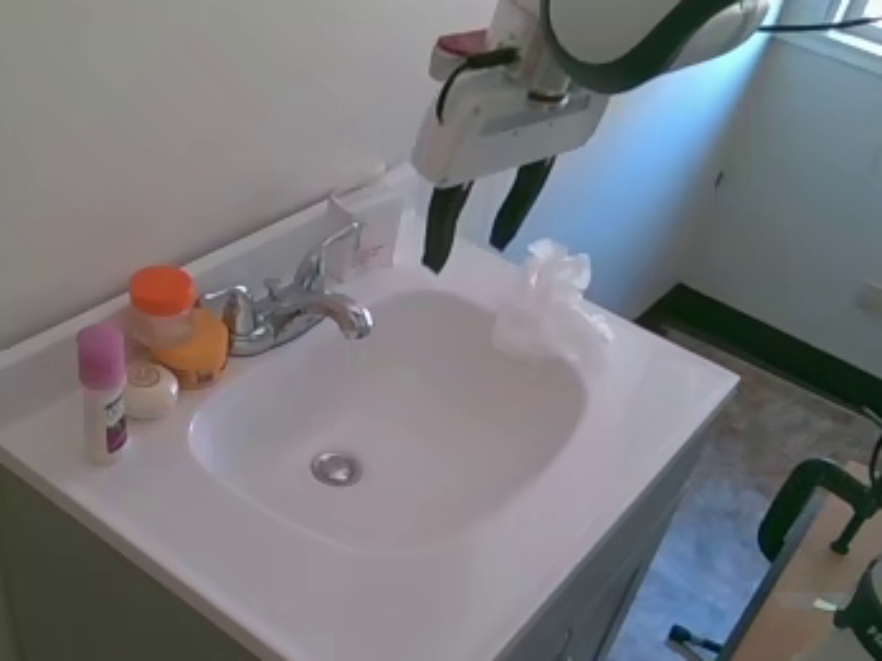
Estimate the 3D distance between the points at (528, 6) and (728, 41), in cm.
14.3
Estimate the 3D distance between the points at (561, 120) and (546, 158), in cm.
4.3
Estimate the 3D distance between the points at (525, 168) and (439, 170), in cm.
14.4
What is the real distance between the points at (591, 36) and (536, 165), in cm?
25.8
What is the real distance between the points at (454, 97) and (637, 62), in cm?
16.3
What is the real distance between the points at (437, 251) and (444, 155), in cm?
12.0
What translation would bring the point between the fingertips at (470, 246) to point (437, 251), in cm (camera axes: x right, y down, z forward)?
-3.2, 1.3, -3.7
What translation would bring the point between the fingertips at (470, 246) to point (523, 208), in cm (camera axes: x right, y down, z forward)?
4.7, -3.3, -0.5
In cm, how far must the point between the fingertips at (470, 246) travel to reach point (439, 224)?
6.6
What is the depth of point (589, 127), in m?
0.855
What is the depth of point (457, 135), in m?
0.738
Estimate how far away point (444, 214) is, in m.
0.825
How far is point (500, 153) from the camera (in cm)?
79.1
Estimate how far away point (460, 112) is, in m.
0.727
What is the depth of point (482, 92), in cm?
72.5
